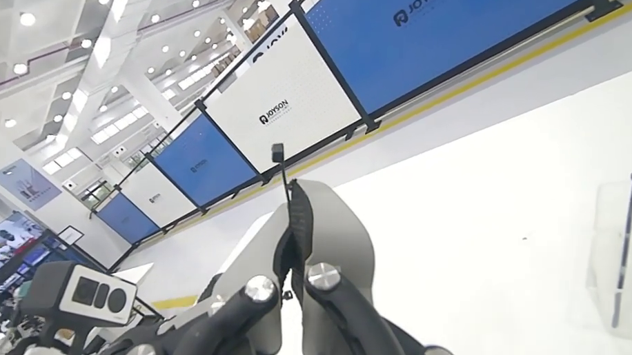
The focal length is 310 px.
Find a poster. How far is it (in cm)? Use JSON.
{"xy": [21, 179], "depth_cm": 457.9}
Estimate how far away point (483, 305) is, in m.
0.247
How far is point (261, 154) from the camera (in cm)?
308.7
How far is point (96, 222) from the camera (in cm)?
487.6
